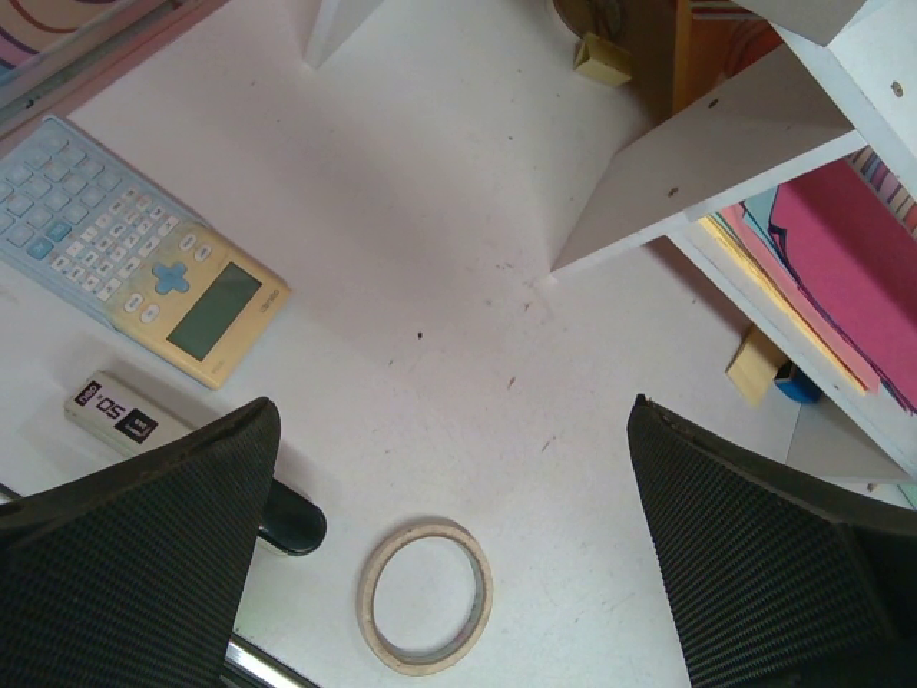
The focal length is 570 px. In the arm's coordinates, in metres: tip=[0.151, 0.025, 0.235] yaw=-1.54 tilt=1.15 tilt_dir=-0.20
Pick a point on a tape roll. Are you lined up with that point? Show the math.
Tape roll: pixel (406, 662)
Where the gripper would land if lowered straight down: (286, 443)
Offset right in the picture ≈ 0.080 m
Offset up in the picture ≈ -0.135 m
Picture right, in the arm's axes = (cos(yaw), sin(yaw)) = (cos(-1.54), sin(-1.54)) = (0.031, -1.000)
Picture up, in the arm's axes = (-sin(yaw), cos(yaw)) = (1.000, 0.031)
Move = offset right × picture right + offset up × picture up = 0.080 × (0.031, -1.000) + (-0.135) × (1.000, 0.031) = (-0.133, -0.084) m
New position = tip + move = (0.151, 0.025) + (-0.133, -0.084) = (0.018, -0.059) m
Distance to move = √((-0.133)² + (-0.084)²) = 0.157 m
Lined up (within 0.02 m)? 0.157 ≥ 0.02, so no
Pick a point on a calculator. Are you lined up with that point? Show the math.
Calculator: pixel (90, 228)
Where the gripper would land if lowered straight down: (286, 443)
Offset right in the picture ≈ -0.116 m
Offset up in the picture ≈ 0.114 m
Picture right, in the arm's axes = (cos(yaw), sin(yaw)) = (cos(-1.54), sin(-1.54)) = (0.031, -1.000)
Picture up, in the arm's axes = (-sin(yaw), cos(yaw)) = (1.000, 0.031)
Move = offset right × picture right + offset up × picture up = -0.116 × (0.031, -1.000) + 0.114 × (1.000, 0.031) = (0.110, 0.120) m
New position = tip + move = (0.151, 0.025) + (0.110, 0.120) = (0.261, 0.145) m
Distance to move = √(0.110² + 0.120²) = 0.163 m
Lined up (within 0.02 m)? 0.163 ≥ 0.02, so no
